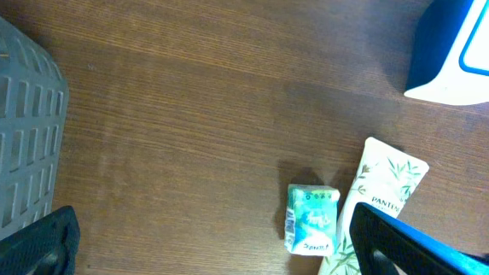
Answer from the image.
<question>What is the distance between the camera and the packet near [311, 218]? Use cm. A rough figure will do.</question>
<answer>Looking through the camera, the packet near [311, 218] is about 30 cm away.</answer>
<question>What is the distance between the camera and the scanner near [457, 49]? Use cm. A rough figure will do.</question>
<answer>Looking through the camera, the scanner near [457, 49] is about 27 cm away.</answer>
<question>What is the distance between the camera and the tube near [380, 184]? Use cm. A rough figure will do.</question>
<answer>Looking through the camera, the tube near [380, 184] is about 31 cm away.</answer>
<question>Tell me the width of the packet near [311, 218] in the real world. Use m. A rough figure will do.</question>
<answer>The packet near [311, 218] measures 0.05 m across.</answer>
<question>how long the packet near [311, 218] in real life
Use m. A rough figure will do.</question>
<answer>End to end, the packet near [311, 218] spans about 0.08 m.</answer>
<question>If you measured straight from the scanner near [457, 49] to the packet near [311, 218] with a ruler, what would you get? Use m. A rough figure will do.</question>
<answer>A straight line from the scanner near [457, 49] to the packet near [311, 218] would be 0.23 m long.</answer>
